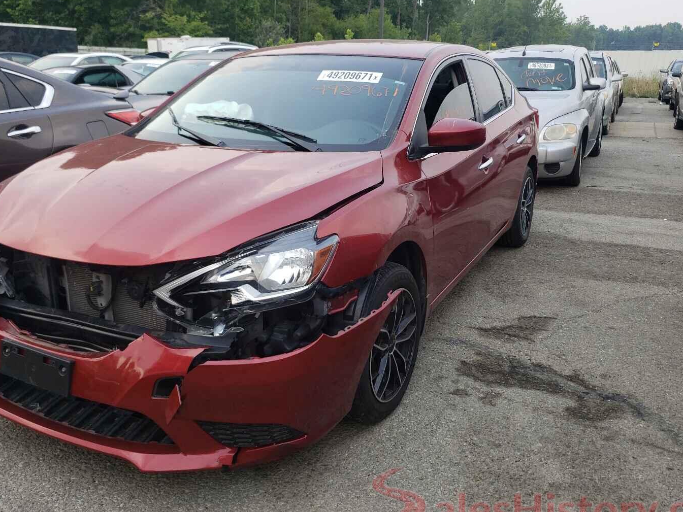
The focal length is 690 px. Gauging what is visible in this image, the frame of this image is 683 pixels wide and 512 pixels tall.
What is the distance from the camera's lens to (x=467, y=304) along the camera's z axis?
4.64m

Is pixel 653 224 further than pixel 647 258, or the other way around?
pixel 653 224

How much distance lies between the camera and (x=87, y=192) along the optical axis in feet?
8.96

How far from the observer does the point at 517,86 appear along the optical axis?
369 inches

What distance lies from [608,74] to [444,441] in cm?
1448

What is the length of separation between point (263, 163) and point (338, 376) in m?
0.99

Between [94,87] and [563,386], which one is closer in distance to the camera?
[563,386]

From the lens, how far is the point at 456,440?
2.97 metres

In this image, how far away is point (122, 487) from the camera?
2.61 meters

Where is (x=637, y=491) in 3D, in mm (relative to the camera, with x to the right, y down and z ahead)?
(1127, 900, 2620)

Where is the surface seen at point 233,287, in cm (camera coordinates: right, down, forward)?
(-36, 11, 234)

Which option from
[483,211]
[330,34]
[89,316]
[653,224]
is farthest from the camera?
[330,34]

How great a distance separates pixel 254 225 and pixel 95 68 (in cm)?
1071

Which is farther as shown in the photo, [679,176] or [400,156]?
[679,176]

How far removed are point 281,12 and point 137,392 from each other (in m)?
72.1

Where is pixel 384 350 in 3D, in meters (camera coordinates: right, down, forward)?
(0.19, 0.41, 2.98)

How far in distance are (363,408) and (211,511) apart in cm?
75

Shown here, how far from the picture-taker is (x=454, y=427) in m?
3.07

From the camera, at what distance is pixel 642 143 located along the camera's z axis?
13.3 meters

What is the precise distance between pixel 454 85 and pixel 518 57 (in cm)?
628

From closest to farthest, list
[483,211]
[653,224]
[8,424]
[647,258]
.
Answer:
[8,424], [483,211], [647,258], [653,224]

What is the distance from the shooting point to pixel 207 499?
2566 mm

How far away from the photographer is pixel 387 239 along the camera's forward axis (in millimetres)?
2839
